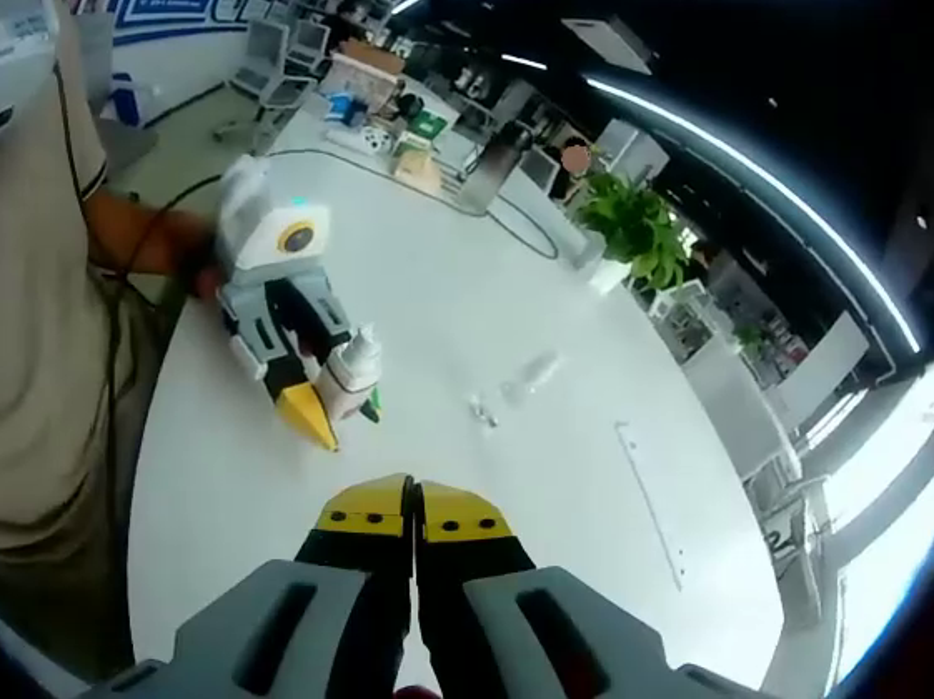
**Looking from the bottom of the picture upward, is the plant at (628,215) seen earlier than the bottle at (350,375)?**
No

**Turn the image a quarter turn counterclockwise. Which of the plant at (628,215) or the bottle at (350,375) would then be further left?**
The plant

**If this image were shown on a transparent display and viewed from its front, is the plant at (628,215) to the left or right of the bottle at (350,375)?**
Right

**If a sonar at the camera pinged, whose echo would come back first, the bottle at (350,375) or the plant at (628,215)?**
The bottle

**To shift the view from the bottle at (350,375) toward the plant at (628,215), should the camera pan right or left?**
Right

